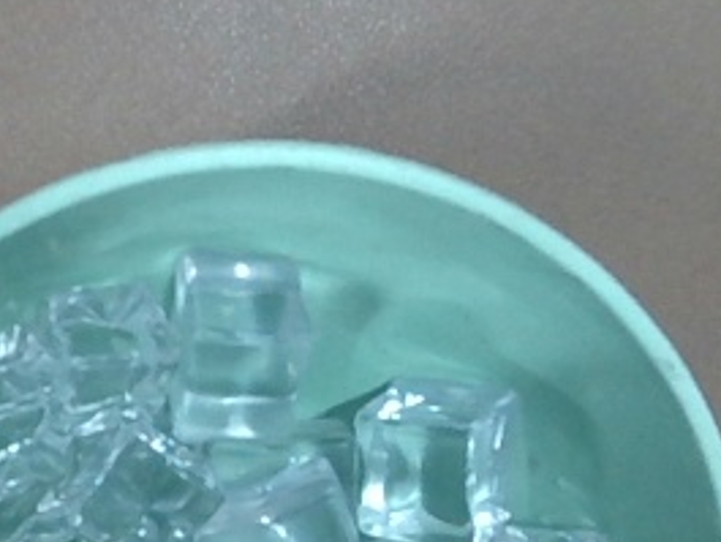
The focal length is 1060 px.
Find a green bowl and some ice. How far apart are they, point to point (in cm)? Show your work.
Green bowl: at (431, 273), depth ~ 15.5 cm
Ice: at (243, 328), depth ~ 16.4 cm
Gap across the image ~ 2.9 cm
Depth gap = 16.4 - 15.5 = 0.9 cm
Distance = sqrt(gap across the image**2 + depth gap**2) = sqrt(2.9**2 + 0.9**2) = 3.0 cm
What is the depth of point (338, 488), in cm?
17.1
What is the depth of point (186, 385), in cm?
16.5
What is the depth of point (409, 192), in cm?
12.9
